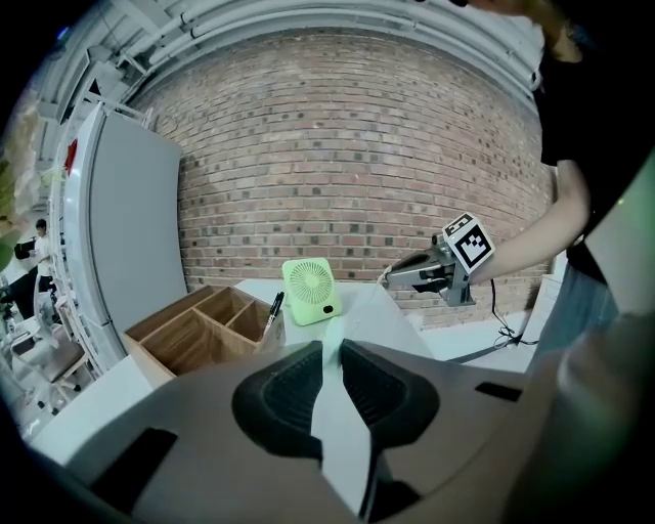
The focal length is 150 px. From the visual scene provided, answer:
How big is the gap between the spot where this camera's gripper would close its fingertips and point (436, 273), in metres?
0.23

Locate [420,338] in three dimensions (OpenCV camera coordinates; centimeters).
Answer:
(20.0, 16.5, 29.6)

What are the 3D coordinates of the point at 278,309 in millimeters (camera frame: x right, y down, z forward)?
(-93, 84, 270)

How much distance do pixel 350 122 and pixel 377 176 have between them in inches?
12.52

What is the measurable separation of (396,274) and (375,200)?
0.55 meters

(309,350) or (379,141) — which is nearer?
(309,350)

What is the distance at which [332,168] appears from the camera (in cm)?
67.1

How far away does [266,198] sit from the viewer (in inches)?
27.62

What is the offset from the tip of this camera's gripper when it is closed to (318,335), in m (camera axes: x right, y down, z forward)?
(-0.032, 0.102, 0.209)

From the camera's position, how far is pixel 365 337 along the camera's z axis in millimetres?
311

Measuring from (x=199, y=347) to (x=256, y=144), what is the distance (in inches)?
35.02

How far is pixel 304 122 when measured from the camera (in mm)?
613

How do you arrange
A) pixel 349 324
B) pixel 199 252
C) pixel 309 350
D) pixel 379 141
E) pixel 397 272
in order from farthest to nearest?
pixel 199 252
pixel 379 141
pixel 349 324
pixel 397 272
pixel 309 350

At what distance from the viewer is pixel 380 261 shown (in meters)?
0.78

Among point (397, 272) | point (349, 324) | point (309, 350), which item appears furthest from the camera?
point (349, 324)

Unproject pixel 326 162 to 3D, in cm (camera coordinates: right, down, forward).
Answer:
(-1.4, -48.7, 66.4)

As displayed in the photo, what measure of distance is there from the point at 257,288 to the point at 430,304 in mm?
946

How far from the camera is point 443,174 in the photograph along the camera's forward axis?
66.4cm

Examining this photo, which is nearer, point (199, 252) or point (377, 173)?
point (377, 173)

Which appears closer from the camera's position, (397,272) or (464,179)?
(397,272)

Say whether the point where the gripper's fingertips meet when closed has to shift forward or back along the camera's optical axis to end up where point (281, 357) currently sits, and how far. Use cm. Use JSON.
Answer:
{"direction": "back", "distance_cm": 3.6}

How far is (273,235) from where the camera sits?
745mm

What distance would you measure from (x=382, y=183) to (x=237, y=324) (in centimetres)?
78.7

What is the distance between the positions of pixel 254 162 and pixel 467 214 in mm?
879

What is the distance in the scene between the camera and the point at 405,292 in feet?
2.67

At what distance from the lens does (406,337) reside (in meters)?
0.30

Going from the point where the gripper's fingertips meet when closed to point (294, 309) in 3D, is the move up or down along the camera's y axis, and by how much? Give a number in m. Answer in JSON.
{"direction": "down", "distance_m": 0.052}
